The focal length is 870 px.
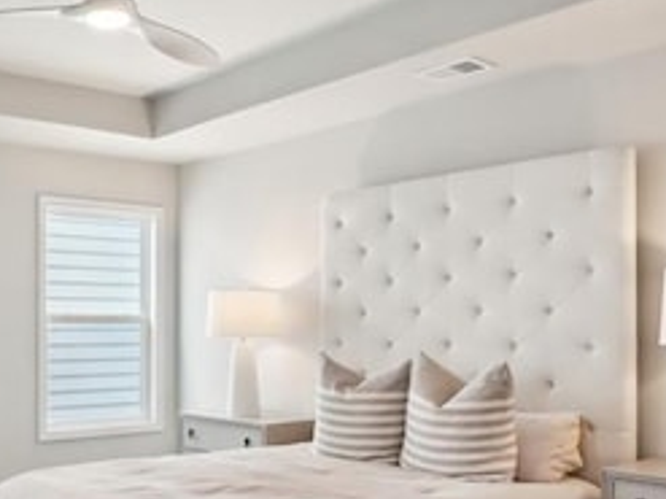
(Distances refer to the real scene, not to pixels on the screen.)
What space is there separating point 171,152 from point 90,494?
310 cm

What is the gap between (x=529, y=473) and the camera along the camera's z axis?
3.57 m

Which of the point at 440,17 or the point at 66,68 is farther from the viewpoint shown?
the point at 66,68

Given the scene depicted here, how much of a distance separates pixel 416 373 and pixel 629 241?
97 centimetres

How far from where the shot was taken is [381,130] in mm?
4731

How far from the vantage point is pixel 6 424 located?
493 cm

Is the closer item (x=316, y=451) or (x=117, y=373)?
(x=316, y=451)

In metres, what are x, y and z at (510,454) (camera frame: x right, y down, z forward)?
(0.67, 0.81, 3.53)

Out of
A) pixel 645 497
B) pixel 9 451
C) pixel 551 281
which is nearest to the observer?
pixel 645 497

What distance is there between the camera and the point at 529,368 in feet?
13.0

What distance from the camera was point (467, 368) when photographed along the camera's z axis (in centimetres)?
416

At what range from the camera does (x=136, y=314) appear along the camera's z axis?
577 cm

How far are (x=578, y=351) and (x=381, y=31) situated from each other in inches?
62.1

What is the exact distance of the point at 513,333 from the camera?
13.2 ft

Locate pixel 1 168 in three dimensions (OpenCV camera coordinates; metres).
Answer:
(-1.99, -0.50, 5.01)

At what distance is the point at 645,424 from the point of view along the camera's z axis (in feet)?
12.2

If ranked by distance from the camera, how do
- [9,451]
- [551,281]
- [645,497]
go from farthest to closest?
[9,451] → [551,281] → [645,497]

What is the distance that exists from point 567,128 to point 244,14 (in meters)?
1.47

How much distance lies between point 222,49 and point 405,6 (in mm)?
971

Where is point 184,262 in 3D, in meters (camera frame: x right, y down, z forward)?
(-1.02, 0.09, 5.85)

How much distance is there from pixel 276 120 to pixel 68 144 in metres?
1.33

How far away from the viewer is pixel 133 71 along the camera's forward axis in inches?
180
